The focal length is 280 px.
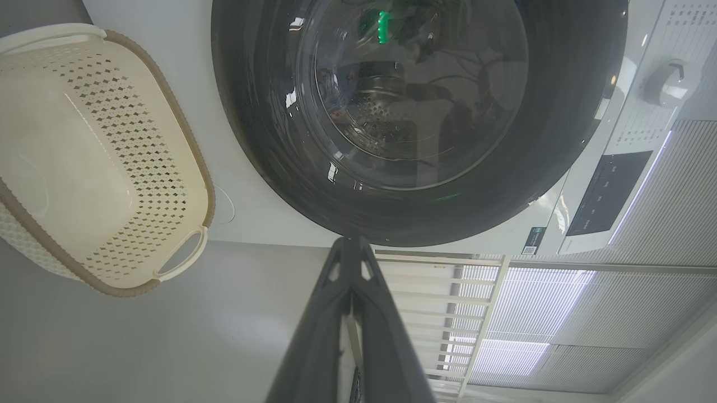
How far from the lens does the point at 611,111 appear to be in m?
0.315

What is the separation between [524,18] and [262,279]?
86.4 centimetres

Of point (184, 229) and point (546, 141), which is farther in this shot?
point (184, 229)

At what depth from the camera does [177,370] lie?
1.698 ft

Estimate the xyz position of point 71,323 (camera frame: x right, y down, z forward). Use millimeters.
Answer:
(-388, 173, 344)

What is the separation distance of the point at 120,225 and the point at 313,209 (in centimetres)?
31.6

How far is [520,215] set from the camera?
0.416 meters

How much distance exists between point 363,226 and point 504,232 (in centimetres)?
23.2

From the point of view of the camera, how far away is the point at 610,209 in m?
0.397

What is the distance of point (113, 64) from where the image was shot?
307 mm

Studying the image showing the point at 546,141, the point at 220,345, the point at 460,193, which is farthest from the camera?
the point at 220,345

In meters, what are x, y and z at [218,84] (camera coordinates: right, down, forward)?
(-0.176, -0.141, 0.338)

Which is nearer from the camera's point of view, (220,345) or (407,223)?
(407,223)

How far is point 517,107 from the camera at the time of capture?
32.0 centimetres

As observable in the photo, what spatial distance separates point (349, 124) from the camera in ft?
1.322

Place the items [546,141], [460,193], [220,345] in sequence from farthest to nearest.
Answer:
1. [220,345]
2. [460,193]
3. [546,141]

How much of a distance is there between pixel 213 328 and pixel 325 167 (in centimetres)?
50.2

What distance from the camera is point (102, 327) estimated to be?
0.384m

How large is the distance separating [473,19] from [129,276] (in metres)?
0.524

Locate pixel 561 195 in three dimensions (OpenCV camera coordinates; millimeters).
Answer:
(295, -2, 385)

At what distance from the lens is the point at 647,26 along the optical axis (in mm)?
264

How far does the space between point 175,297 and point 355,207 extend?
40.8 centimetres
